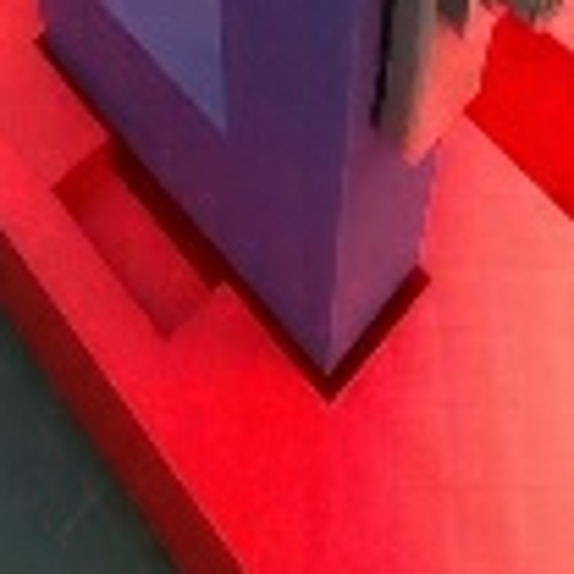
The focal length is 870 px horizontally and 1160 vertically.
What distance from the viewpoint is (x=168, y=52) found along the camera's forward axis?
0.575 feet

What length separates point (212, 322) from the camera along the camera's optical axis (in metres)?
0.186

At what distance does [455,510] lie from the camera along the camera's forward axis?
0.172m

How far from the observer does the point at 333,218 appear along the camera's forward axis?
0.149m

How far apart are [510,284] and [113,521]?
108 mm

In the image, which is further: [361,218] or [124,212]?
[124,212]

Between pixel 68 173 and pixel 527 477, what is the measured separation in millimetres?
113

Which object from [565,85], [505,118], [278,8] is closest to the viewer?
[278,8]

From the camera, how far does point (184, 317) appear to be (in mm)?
198

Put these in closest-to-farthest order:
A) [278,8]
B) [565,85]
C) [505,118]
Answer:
[278,8] < [565,85] < [505,118]

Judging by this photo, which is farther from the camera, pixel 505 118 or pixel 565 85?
pixel 505 118

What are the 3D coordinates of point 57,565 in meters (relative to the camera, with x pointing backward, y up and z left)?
(-0.216, -0.051, 0.056)

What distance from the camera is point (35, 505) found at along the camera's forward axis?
0.729 feet

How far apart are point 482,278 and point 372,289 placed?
3.2 centimetres

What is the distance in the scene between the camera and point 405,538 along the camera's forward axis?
0.170 meters

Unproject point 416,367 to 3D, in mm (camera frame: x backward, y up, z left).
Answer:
(-184, -12, -27)

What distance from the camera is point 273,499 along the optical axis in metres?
0.171

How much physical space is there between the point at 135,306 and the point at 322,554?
5.6 centimetres

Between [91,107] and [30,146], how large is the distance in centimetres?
1.7

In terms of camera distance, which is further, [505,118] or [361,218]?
[505,118]

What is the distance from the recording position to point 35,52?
213 millimetres

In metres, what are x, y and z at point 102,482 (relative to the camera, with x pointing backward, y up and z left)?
(-0.226, -0.038, 0.048)
